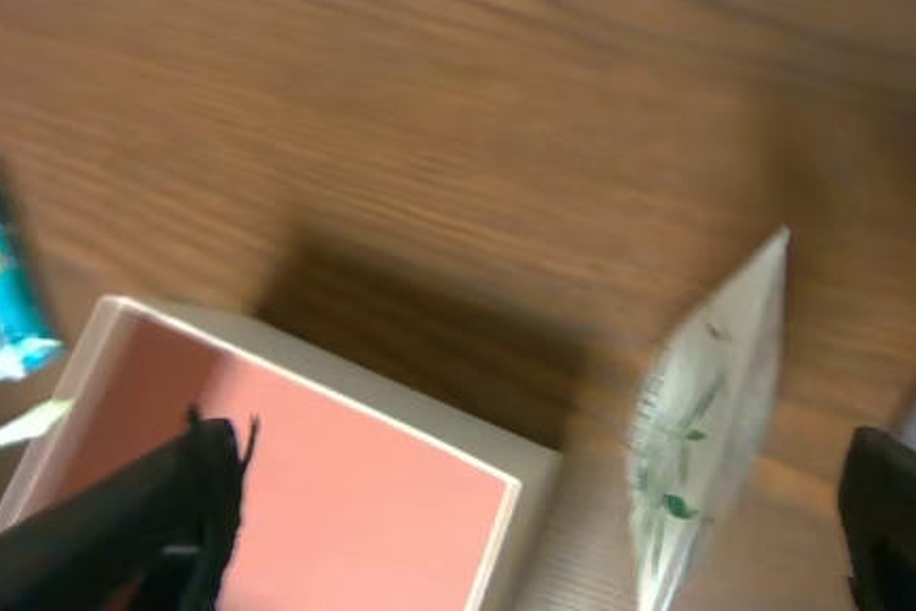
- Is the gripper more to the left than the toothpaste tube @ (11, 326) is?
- Nope
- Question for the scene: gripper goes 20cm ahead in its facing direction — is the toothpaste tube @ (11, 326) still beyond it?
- Yep
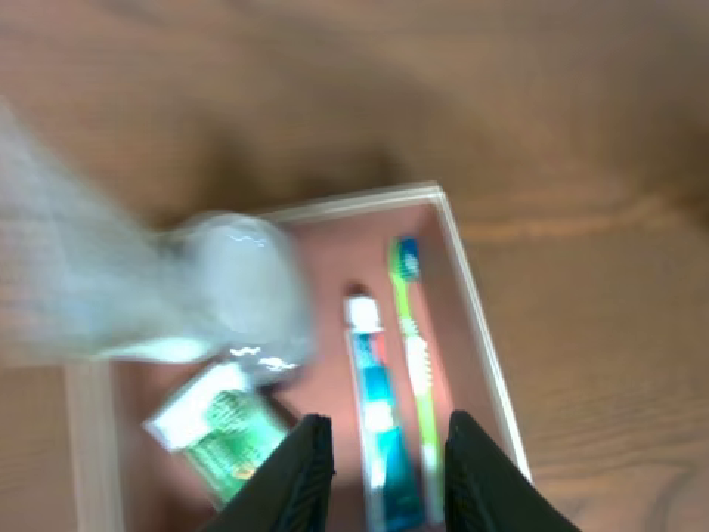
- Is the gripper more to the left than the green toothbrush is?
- Yep
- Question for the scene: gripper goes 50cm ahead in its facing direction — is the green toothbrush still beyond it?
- Nope
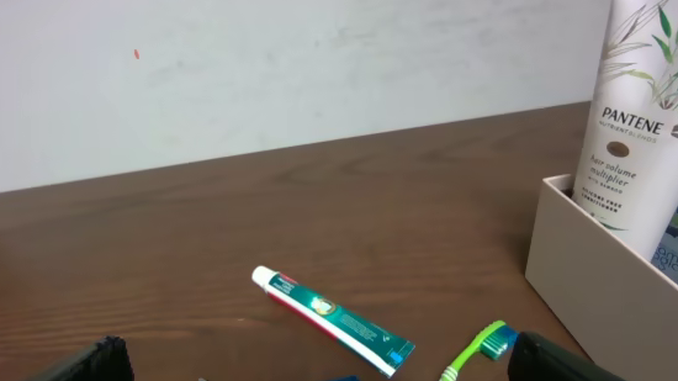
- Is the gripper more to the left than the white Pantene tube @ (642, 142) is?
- Yep
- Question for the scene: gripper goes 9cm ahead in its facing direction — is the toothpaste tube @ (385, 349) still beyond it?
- Yep
